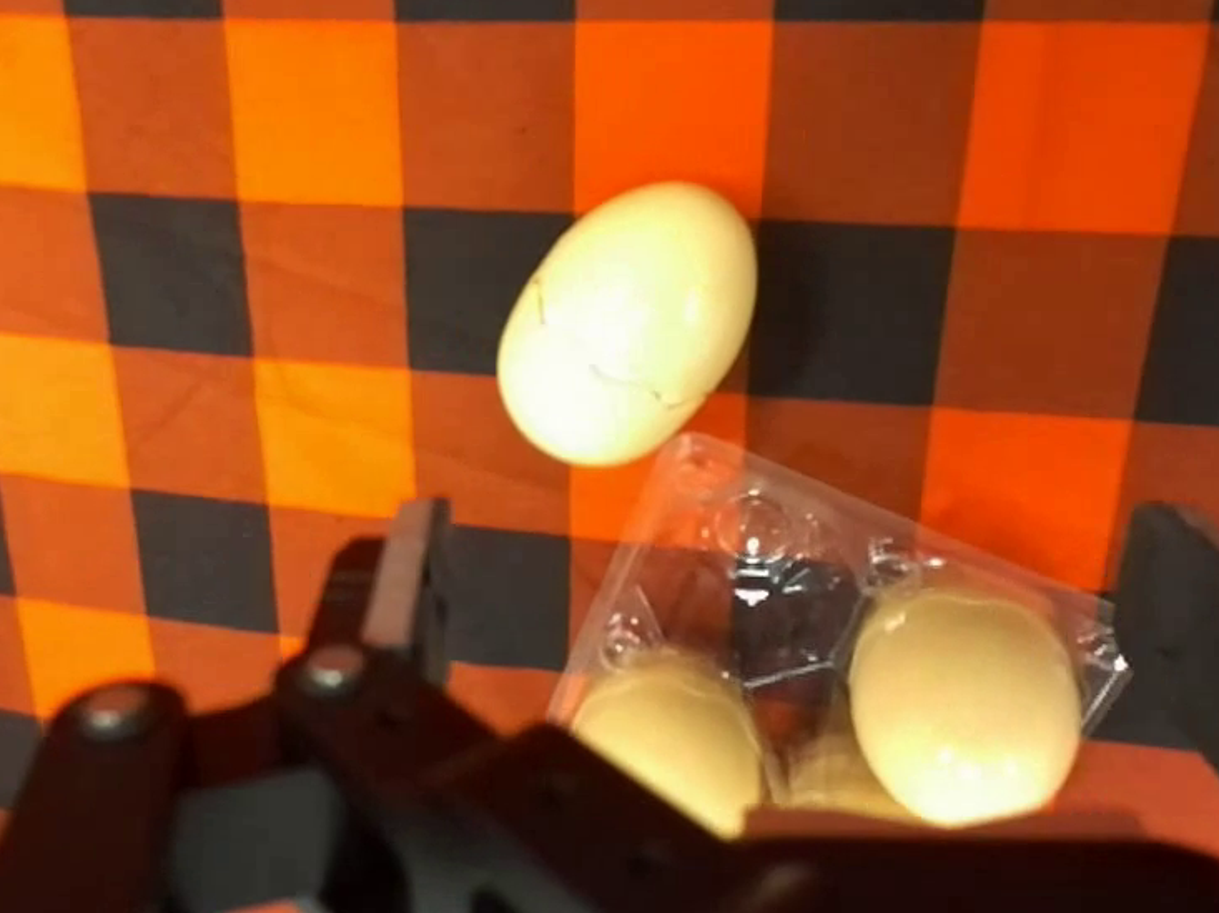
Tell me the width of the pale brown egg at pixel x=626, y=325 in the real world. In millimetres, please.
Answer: Roughly 43 millimetres.
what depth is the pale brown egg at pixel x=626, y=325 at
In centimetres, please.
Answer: That's 23.4 centimetres.
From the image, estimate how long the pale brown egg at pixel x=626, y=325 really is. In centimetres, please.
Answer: I make the pale brown egg at pixel x=626, y=325 about 6.2 centimetres.
